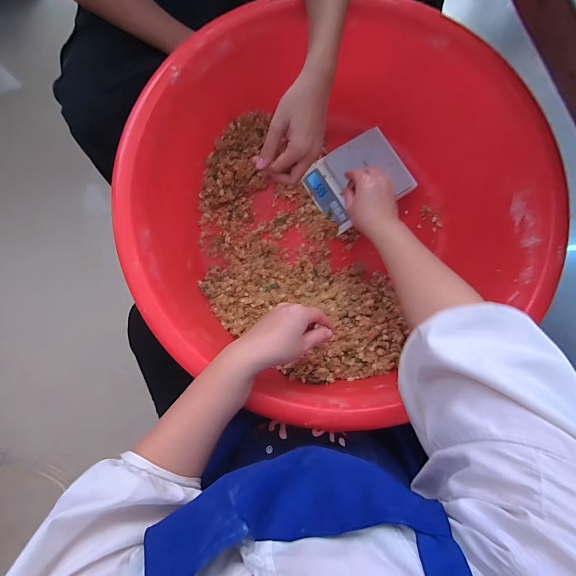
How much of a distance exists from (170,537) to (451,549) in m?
0.193

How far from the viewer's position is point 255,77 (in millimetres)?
574

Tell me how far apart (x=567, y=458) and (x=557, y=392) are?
7.3 centimetres

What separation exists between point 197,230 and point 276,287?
192 mm

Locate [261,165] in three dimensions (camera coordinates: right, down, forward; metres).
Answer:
(-0.043, -0.192, 0.505)

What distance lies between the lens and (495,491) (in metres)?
0.212

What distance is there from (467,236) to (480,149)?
148 mm

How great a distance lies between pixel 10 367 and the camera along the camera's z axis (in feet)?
3.395

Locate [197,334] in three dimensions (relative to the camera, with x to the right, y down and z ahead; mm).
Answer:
(-129, 66, 445)

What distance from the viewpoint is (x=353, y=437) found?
468 millimetres

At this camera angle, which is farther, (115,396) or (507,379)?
(115,396)

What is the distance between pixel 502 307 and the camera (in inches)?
12.84

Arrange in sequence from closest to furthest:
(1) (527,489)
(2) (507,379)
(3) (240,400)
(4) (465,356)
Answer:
1. (1) (527,489)
2. (2) (507,379)
3. (4) (465,356)
4. (3) (240,400)

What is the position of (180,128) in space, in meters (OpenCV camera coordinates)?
(-0.175, -0.256, 0.514)

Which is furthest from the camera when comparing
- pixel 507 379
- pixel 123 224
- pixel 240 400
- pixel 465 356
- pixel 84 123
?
pixel 84 123

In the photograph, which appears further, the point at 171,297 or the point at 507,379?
the point at 171,297

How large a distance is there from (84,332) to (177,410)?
3.090 feet

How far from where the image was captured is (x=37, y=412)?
3.295 ft

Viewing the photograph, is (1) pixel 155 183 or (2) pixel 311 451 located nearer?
(2) pixel 311 451

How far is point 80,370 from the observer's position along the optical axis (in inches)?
41.66

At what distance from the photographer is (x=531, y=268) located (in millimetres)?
478

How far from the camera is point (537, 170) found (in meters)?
0.504

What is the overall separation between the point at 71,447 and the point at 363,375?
3.334ft
